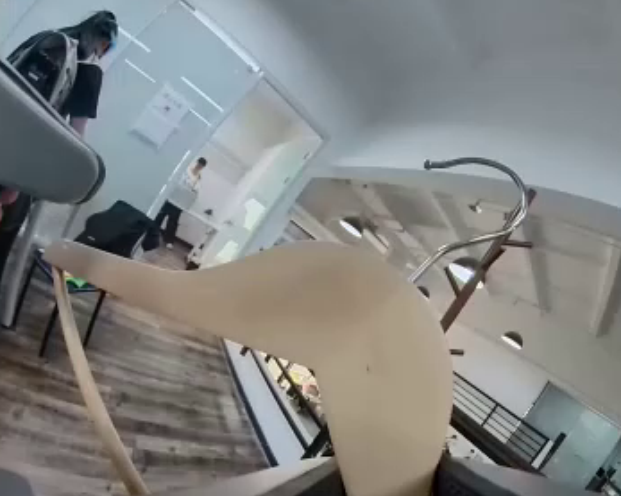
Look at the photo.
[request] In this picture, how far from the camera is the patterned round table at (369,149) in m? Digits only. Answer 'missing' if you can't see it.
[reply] missing
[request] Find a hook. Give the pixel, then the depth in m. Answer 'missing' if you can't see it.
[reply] (525,201), 0.67 metres
